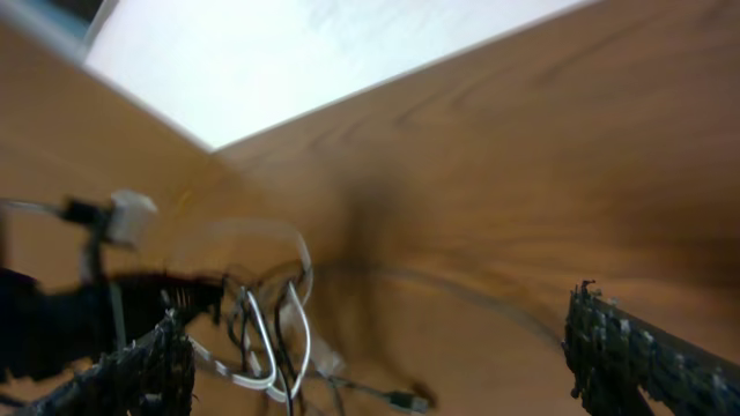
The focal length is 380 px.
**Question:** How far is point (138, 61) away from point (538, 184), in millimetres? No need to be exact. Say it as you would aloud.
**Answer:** eight hundred forty-four millimetres

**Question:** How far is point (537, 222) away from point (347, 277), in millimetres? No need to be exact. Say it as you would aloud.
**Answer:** two hundred eighteen millimetres

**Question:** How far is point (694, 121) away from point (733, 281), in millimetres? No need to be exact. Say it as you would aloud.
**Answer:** one hundred twenty-eight millimetres

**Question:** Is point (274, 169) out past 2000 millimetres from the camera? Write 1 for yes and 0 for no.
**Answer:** 0

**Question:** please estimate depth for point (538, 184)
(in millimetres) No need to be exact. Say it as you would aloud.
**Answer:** three hundred forty-one millimetres

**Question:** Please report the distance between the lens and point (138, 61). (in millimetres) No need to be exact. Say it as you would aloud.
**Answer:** seven hundred ninety-nine millimetres

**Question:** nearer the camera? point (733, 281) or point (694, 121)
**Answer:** point (733, 281)

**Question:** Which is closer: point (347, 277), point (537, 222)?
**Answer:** point (537, 222)

